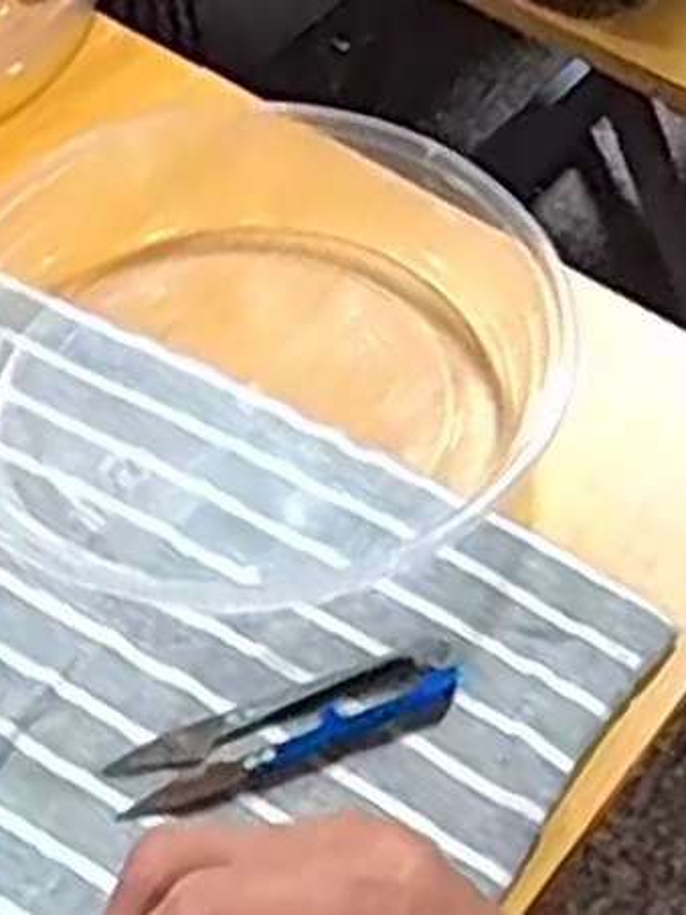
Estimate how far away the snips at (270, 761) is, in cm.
45.4
